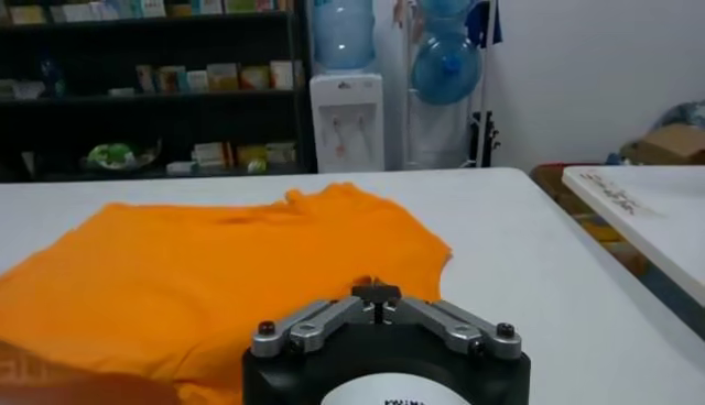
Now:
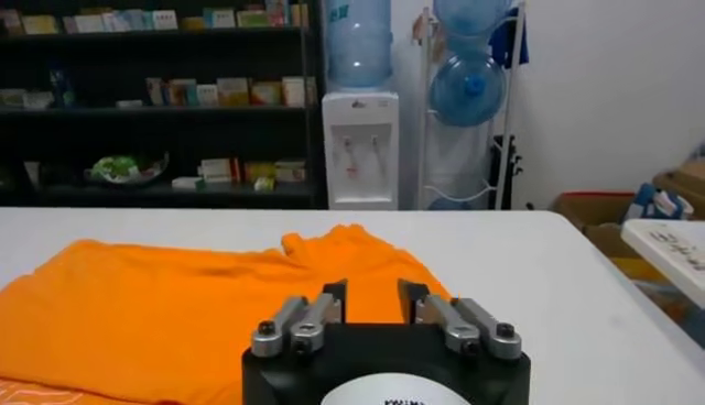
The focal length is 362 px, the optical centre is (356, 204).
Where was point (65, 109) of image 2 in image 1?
[57, 98]
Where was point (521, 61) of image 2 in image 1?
[495, 40]
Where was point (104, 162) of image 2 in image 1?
[99, 149]
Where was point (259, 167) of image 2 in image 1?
[251, 150]
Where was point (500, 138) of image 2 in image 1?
[478, 114]
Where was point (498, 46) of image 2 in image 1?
[473, 27]
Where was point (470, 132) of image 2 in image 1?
[451, 110]
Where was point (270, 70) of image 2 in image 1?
[258, 55]
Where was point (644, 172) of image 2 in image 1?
[612, 143]
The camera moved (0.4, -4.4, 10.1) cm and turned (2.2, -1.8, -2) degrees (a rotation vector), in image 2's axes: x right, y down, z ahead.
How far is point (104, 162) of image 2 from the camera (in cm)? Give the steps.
Match in image 1: (99, 149)
Lens distortion: small
Corrected for the turn = (99, 149) rotated by (-2.2, 1.8, 2) degrees = (119, 156)
Shift in x = 119 − 104 = 15 px
Pixels from centre = 119 − 356 = -237 px
Depth = (focal length × move right − pixels from centre × move ahead) ÷ shift = (362 × 0.4 − (-237) × 10.1) ÷ 15 = (144.8 − (-2393.7)) ÷ 15 = 2538.5 ÷ 15 = 169.2 cm
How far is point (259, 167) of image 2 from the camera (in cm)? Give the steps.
Match in image 1: (251, 150)
Lens distortion: small
Corrected for the turn = (251, 150) rotated by (-2.2, 1.8, 2) degrees = (265, 161)
Shift in x = 265 − 259 = 6 px, too small to triangulate
Depth ≈ 180.2 cm
